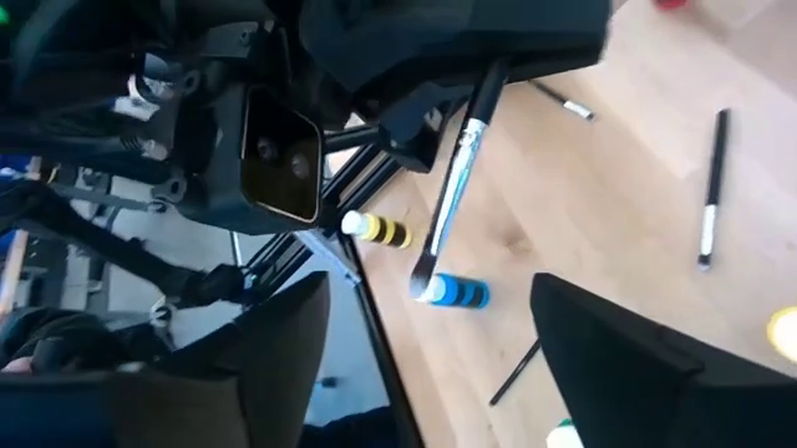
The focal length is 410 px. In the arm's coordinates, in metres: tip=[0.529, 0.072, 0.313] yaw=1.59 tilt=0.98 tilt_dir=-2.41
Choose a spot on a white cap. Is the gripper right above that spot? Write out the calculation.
White cap: pixel (355, 222)
Going straight down, the gripper lands at: (683, 333)
Gap right in the picture ≈ -0.293 m
Gap up in the picture ≈ 0.138 m
Picture right, in the arm's axes = (cos(yaw), sin(yaw)) = (cos(1.59), sin(1.59)) = (-0.019, 1.000)
Picture up, in the arm's axes = (-sin(yaw), cos(yaw)) = (-1.000, -0.019)
Move = gap right × picture right + gap up × picture up = -0.293 × (-0.019, 1.000) + 0.138 × (-1.000, -0.019) = (-0.132, -0.296) m
Goal = tip + move = (0.529, 0.072) + (-0.132, -0.296) = (0.397, -0.224) m
Length of the move = √((-0.132)² + (-0.296)²) = 0.324 m
Lined up (within 0.02 m)? 0.324 ≥ 0.02, so no
